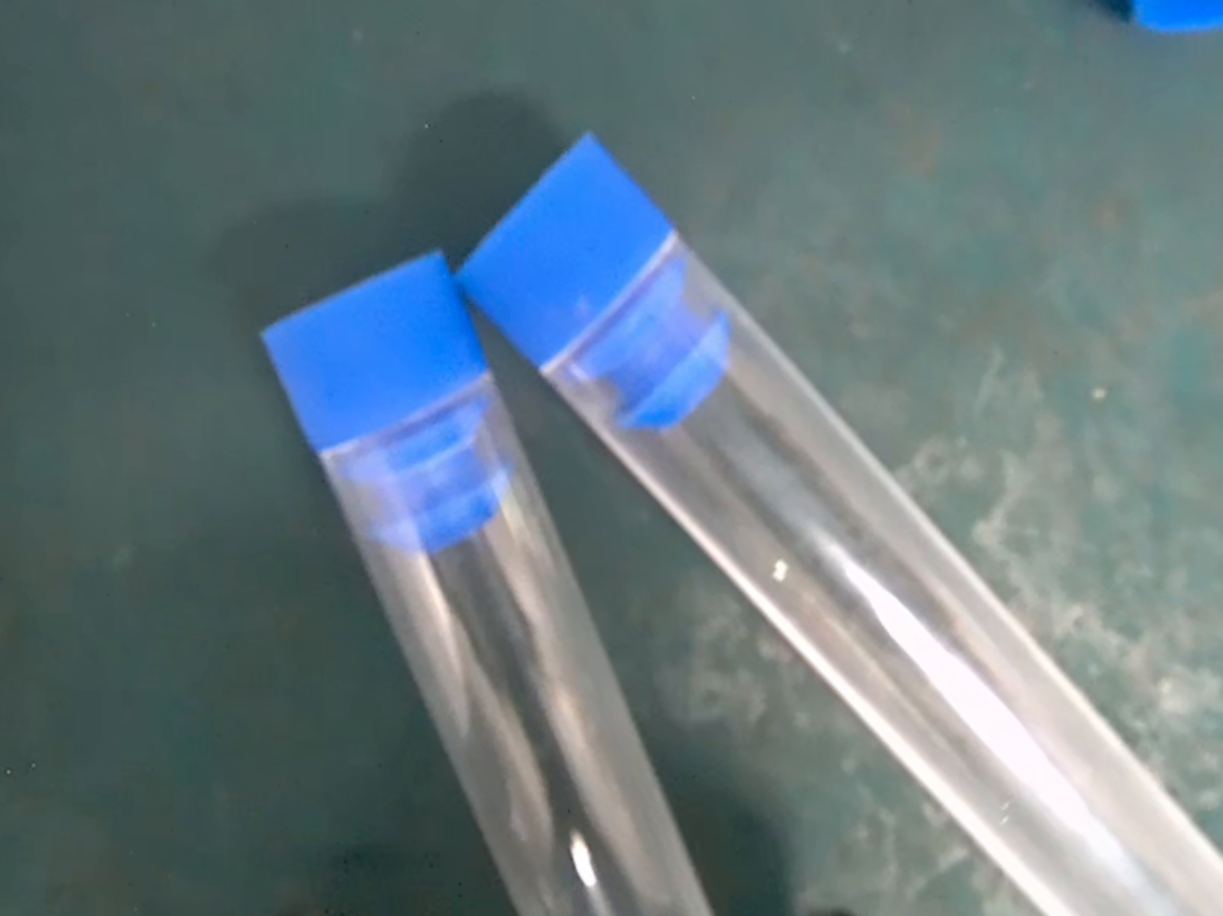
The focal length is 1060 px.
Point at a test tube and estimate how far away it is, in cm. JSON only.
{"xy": [372, 355], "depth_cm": 8.5}
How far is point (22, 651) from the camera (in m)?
0.09
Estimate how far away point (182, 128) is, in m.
0.09
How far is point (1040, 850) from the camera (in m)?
0.10
